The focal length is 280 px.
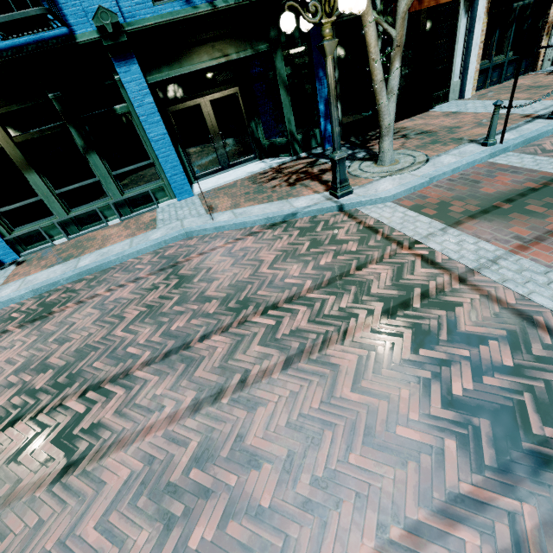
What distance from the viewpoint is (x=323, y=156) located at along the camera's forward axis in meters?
8.48

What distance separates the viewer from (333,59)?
821cm

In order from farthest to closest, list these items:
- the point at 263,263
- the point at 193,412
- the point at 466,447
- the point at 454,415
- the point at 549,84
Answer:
1. the point at 549,84
2. the point at 263,263
3. the point at 193,412
4. the point at 454,415
5. the point at 466,447

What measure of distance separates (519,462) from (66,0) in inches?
403

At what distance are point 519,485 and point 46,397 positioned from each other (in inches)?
195

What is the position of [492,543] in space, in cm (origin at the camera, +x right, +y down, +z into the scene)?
(137, 168, 175)

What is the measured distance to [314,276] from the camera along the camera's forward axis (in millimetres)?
4258

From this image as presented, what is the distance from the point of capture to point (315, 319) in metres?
3.56

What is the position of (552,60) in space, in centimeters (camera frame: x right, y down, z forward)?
(1013, -794, 1015)

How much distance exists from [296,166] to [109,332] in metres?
6.71

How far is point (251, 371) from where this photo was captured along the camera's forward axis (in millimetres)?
3160

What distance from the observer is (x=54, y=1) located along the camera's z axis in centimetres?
566

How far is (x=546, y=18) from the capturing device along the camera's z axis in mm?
9953

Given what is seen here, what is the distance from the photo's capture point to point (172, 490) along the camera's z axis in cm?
239

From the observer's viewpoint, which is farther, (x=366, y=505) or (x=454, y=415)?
(x=454, y=415)

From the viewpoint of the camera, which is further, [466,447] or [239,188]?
[239,188]

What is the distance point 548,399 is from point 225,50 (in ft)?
29.8

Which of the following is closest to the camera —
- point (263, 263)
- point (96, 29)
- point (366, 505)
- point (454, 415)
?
point (366, 505)

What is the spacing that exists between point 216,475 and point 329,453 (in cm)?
100

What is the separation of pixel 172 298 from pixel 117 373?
1.42m

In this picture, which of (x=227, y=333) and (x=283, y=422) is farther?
(x=227, y=333)

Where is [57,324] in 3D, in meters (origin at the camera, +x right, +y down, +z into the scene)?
(-3.84, 0.84, 4.85)

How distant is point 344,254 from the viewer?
4.52 m
